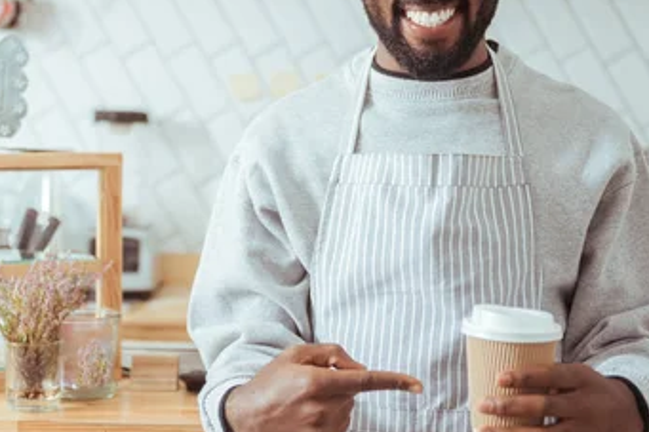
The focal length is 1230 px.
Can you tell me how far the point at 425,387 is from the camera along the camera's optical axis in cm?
143

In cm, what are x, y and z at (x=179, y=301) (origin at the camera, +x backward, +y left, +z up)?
(-372, 44, -26)

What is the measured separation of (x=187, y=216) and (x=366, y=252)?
273 cm

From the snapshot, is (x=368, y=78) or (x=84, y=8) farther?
(x=84, y=8)

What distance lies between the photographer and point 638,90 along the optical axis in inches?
161

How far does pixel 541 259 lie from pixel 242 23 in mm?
2796

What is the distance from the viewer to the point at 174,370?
2.05m

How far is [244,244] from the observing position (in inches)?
57.8

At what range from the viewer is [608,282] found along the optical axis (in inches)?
57.5

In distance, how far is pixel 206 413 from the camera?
1413 mm

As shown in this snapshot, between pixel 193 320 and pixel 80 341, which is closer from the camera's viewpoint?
pixel 193 320

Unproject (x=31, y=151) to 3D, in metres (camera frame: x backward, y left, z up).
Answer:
(-2.16, 0.52, 0.11)

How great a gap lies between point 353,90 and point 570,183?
285 mm

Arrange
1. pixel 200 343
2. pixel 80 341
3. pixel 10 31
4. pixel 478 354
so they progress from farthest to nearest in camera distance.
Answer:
pixel 10 31
pixel 80 341
pixel 200 343
pixel 478 354

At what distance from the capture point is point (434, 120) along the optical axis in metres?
1.50

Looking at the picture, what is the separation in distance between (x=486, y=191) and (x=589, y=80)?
109 inches

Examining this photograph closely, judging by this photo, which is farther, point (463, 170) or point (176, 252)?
point (176, 252)

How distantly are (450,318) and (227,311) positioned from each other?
0.27m

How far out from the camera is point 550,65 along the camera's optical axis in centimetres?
410

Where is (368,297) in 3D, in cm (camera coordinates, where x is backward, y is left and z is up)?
(-145, -5, -10)

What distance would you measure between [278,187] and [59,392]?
2.17ft

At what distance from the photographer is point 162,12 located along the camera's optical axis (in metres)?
4.10

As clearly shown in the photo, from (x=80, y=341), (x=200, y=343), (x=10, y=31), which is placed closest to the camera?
(x=200, y=343)
